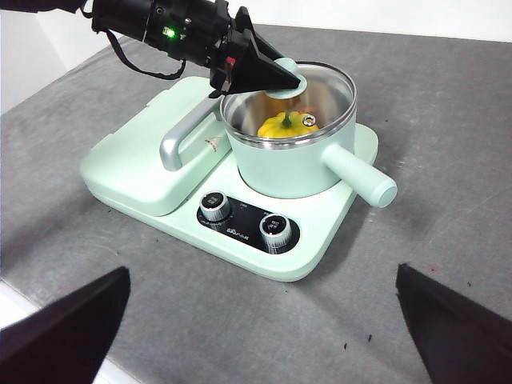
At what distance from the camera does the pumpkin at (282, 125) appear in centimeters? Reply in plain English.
I'd estimate 43.7 cm.
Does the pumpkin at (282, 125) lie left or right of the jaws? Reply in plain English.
Right, judging by the image.
